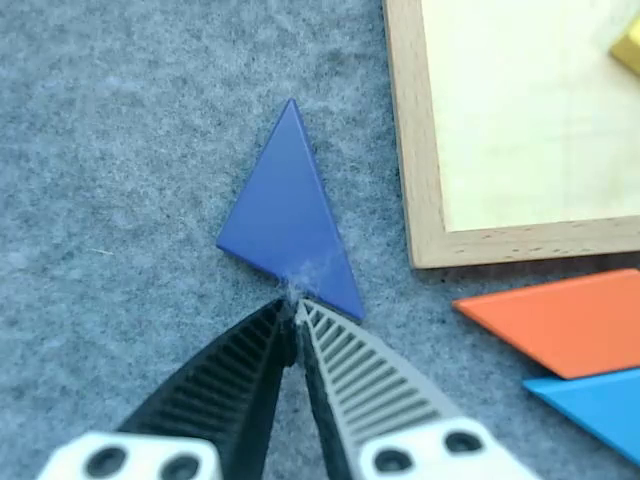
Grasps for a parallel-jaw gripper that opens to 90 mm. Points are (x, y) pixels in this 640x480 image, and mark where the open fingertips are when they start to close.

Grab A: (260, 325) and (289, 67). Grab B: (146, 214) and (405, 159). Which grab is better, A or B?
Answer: A

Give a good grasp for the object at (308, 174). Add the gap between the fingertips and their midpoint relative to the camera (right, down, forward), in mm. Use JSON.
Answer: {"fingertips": [[184, 257], [370, 196]], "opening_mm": 56, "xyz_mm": [-12, -4, 128]}

